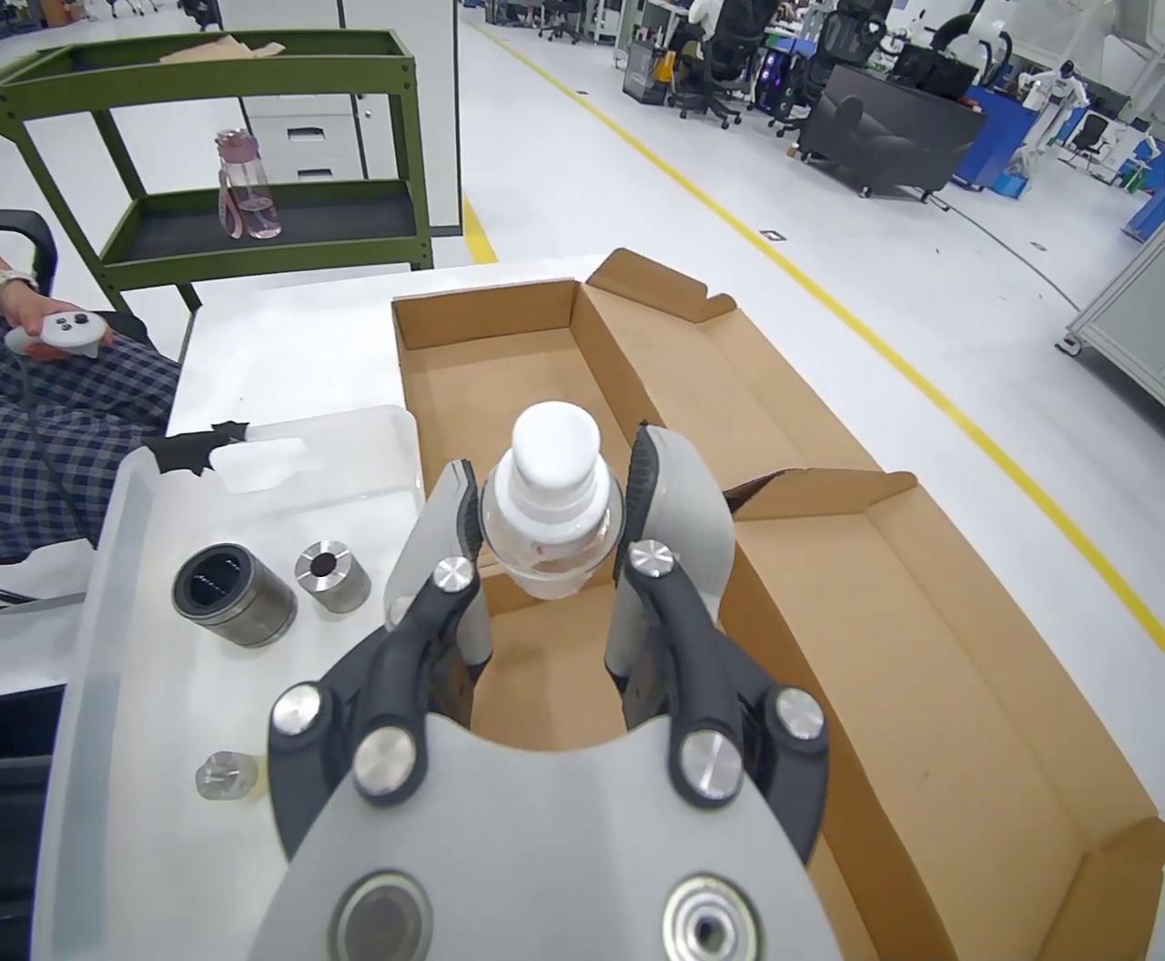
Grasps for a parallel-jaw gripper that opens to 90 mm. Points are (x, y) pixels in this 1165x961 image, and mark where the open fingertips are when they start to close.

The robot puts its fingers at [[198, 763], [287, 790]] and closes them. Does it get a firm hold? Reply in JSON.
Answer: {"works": true}

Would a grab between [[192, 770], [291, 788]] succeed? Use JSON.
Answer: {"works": true}

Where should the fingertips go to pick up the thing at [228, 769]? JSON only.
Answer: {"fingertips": [[230, 820], [253, 734]]}

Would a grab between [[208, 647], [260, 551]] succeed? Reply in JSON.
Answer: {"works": true}

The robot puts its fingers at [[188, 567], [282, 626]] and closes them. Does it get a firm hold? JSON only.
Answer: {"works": false, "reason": "blocked"}

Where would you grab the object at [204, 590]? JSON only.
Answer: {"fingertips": [[190, 642], [277, 553]]}

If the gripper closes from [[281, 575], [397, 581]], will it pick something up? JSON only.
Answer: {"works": false, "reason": "blocked"}

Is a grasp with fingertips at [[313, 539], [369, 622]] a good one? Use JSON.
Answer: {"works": true}

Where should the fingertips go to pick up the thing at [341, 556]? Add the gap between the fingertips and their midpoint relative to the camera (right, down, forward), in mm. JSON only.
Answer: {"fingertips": [[306, 604], [370, 561]], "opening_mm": 52, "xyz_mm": [-171, 88, 326]}

